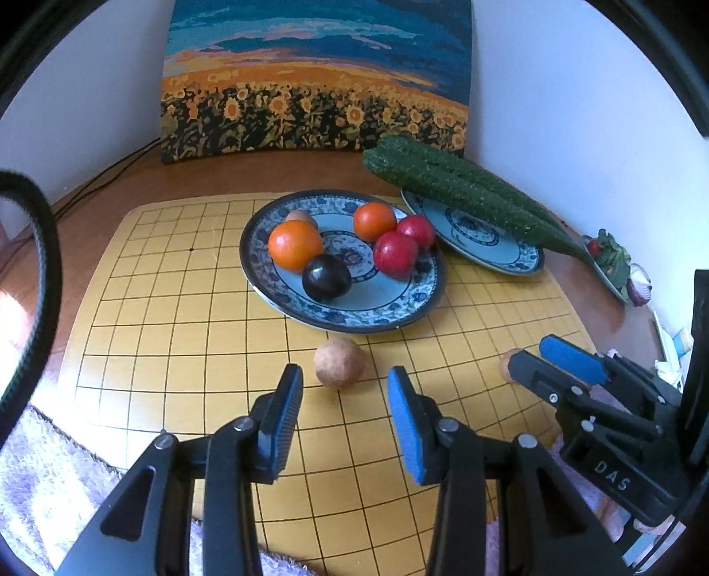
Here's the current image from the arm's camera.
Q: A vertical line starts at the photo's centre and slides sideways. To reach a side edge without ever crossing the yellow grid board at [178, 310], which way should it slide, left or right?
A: right
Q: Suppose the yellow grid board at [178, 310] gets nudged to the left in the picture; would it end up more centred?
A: no
